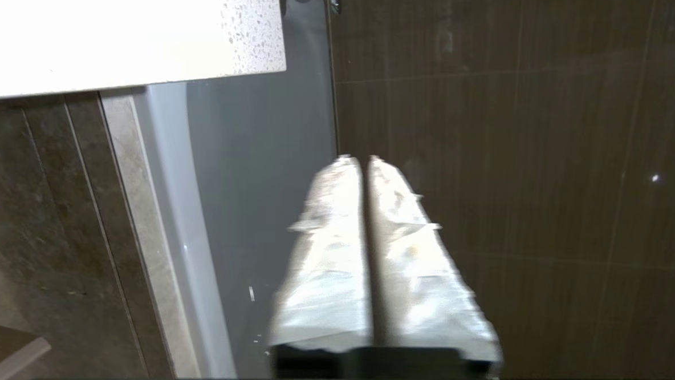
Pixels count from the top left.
the camera and point <588, 283> less than 3 m apart?
Answer: Yes
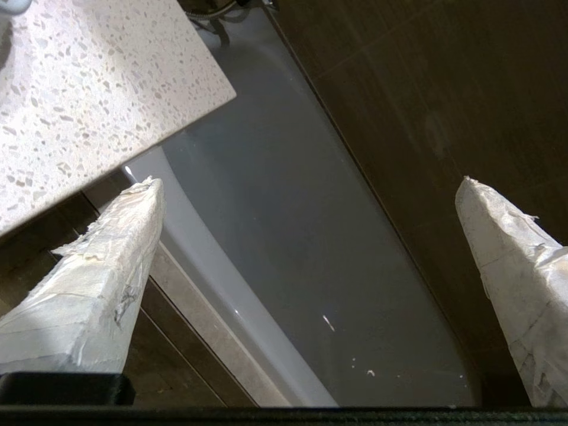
the camera and point <155, 32> less than 0.5 m apart?
Answer: Yes
